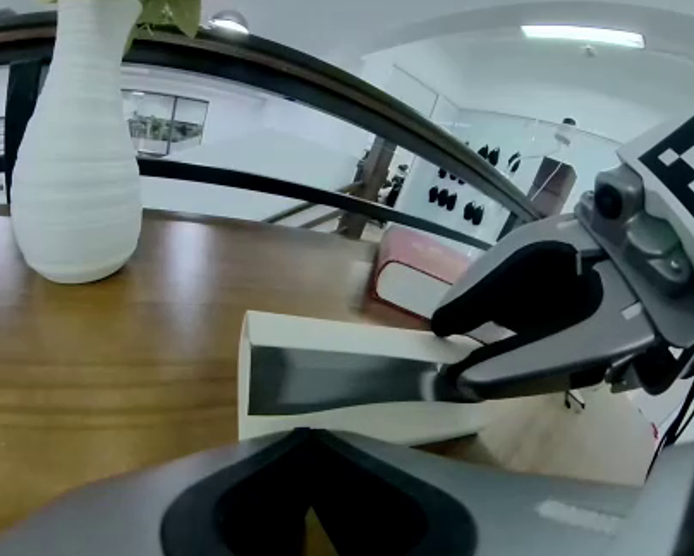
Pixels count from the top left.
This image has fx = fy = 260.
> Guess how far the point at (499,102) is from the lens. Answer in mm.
3011 millimeters.
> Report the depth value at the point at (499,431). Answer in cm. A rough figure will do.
17 centimeters.
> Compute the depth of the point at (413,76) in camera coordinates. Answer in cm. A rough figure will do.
297 centimeters.
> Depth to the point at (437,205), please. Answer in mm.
3880 millimeters.
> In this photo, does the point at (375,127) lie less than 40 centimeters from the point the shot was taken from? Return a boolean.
False
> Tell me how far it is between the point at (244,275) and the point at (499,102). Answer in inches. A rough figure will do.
167 inches.
